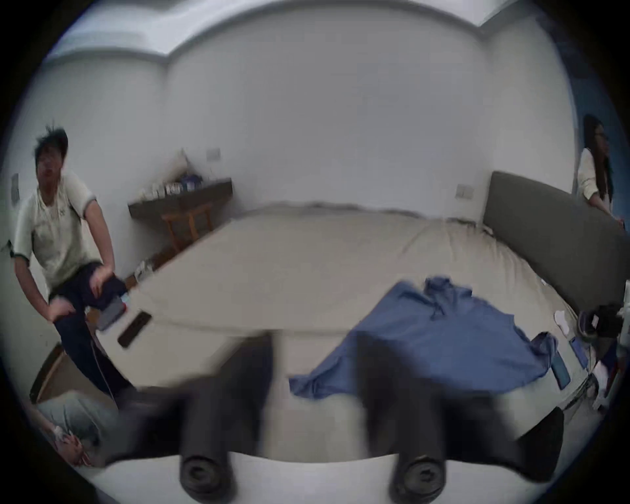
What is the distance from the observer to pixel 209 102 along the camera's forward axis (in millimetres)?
1153

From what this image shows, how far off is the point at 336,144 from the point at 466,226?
4.029 ft

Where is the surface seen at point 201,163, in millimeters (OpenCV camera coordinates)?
(-1096, -867, 1456)

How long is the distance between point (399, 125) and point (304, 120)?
695mm

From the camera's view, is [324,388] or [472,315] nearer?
[324,388]

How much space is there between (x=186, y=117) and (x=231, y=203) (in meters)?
1.078

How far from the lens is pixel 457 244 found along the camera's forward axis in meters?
0.886

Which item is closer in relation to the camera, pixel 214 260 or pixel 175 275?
pixel 175 275

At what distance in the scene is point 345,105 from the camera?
1058 mm

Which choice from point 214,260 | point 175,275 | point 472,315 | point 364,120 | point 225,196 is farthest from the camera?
point 225,196

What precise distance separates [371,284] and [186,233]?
1.464 metres

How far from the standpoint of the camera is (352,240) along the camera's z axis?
911mm

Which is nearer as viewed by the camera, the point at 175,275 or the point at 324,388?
the point at 324,388

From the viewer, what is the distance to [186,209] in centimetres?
105.8

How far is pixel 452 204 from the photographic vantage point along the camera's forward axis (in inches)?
48.13

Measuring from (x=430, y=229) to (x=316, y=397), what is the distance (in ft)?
3.884

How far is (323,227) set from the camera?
1057 millimetres

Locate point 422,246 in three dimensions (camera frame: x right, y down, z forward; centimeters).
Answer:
(55.1, -3.4, 86.2)

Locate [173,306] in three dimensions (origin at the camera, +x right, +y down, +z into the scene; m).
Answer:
(-0.455, 0.172, 0.471)

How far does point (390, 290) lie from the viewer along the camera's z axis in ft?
1.870

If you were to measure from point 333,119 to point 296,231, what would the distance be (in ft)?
2.940

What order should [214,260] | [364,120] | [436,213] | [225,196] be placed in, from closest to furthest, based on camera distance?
[214,260]
[364,120]
[436,213]
[225,196]

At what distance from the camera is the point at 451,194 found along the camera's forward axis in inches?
46.87
